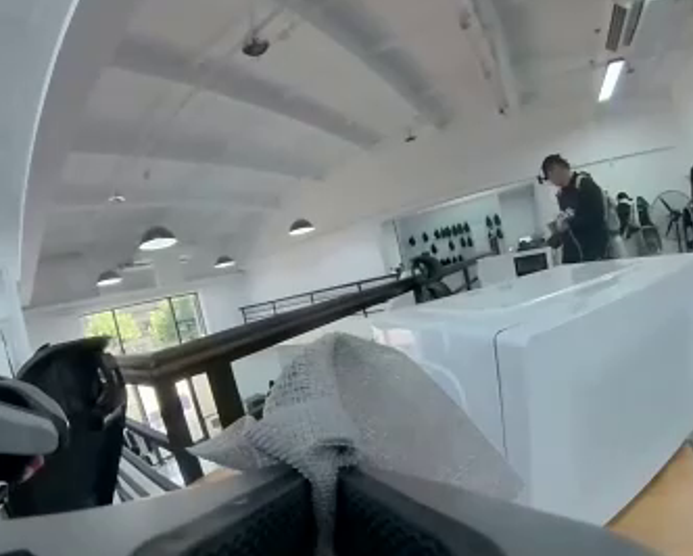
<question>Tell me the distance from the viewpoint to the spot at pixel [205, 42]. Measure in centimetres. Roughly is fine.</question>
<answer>Approx. 279cm.</answer>
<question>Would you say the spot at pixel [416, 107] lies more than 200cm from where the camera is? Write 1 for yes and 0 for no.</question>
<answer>1</answer>
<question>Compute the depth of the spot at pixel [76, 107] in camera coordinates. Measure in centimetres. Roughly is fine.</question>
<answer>Approx. 113cm.</answer>
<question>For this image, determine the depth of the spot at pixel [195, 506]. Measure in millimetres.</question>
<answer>Approx. 63mm.</answer>
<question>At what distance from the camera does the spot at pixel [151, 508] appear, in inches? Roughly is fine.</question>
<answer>Approx. 2in.</answer>
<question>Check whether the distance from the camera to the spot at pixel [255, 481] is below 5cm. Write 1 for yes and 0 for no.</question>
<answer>0</answer>
